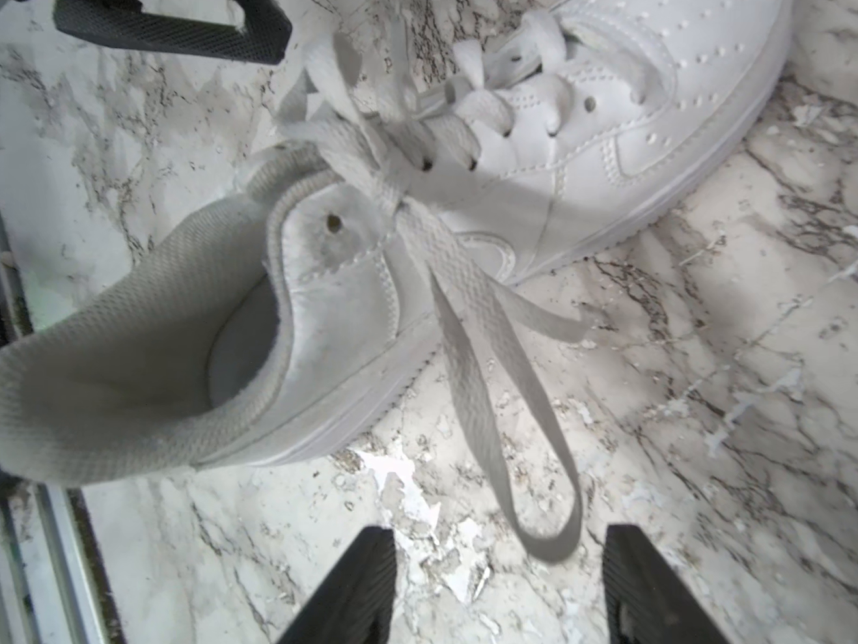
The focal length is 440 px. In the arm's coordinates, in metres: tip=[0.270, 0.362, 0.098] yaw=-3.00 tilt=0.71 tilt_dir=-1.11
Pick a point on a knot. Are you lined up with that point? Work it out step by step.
Knot: pixel (393, 199)
Going straight down, the gripper lands at: (546, 484)
Offset right in the picture ≈ -0.020 m
Offset up in the picture ≈ 0.074 m
Picture right, in the arm's axes = (cos(yaw), sin(yaw)) = (cos(-3.00), sin(-3.00)) = (-0.990, -0.141)
Picture up, in the arm's axes = (-sin(yaw), cos(yaw)) = (0.141, -0.990)
Move = offset right × picture right + offset up × picture up = -0.020 × (-0.990, -0.141) + 0.074 × (0.141, -0.990) = (0.030, -0.070) m
Target = tip + move = (0.270, 0.362) + (0.030, -0.070) = (0.300, 0.292) m
Distance to move = √(0.030² + (-0.070)²) = 0.076 m
Lined up (within 0.02 m)? 0.076 ≥ 0.02, so no
